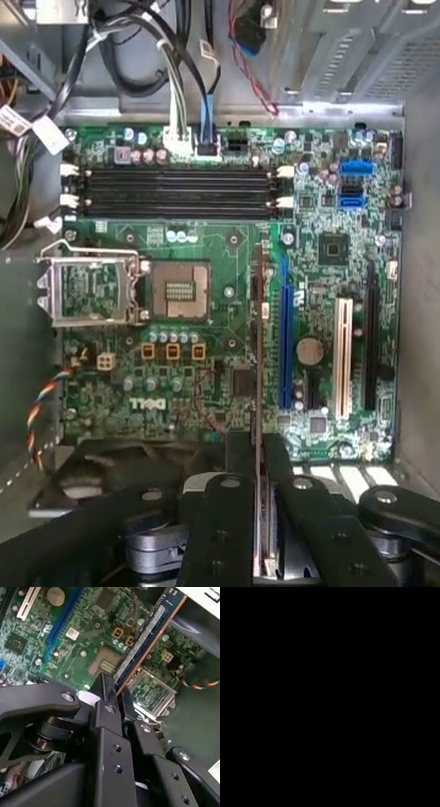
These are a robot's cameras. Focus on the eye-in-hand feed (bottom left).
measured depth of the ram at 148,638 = 13.9 centimeters.
